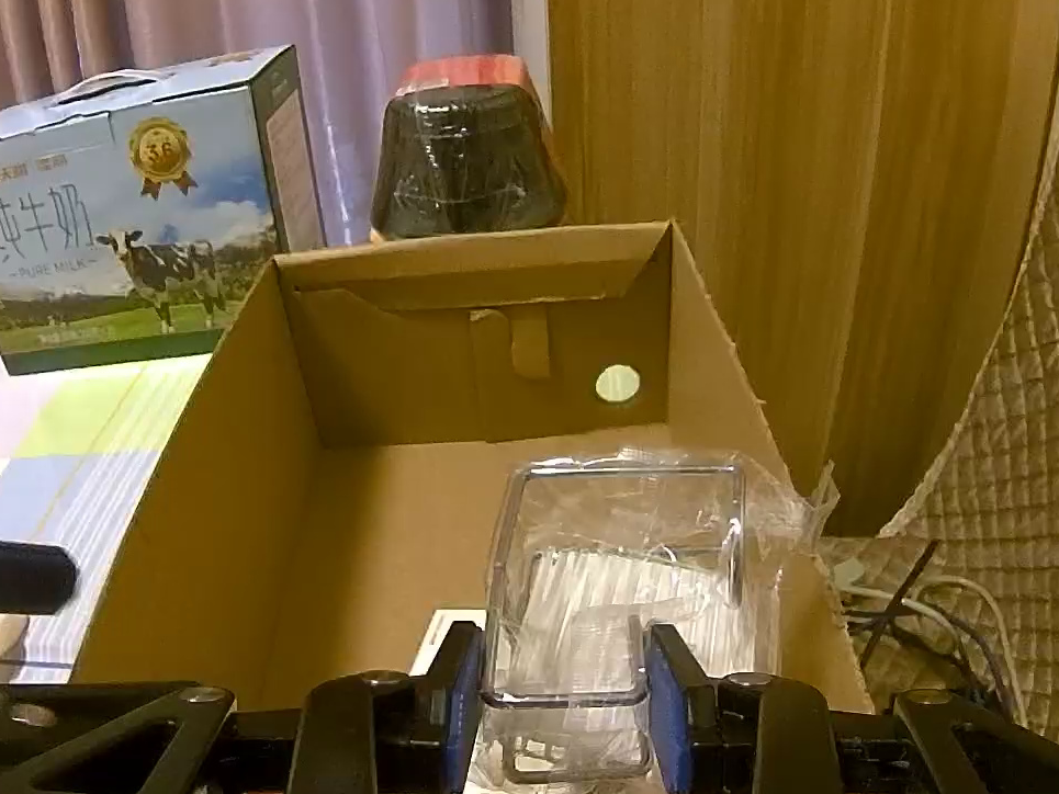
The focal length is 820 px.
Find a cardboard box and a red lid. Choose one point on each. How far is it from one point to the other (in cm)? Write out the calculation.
Cardboard box: at (213, 479), depth ~ 32.0 cm
Red lid: at (472, 159), depth ~ 46.8 cm
Offset in the image plane ~ 20.6 cm
Depth offset = 46.8 - 32.0 = 14.8 cm
Distance = sqrt(offset in the image plane**2 + depth offset**2) = sqrt(20.6**2 + 14.8**2) = 25.4 cm
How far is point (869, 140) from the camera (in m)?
0.697
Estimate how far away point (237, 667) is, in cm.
32.2
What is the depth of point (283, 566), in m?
0.395
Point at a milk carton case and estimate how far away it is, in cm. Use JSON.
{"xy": [124, 227], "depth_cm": 51.2}
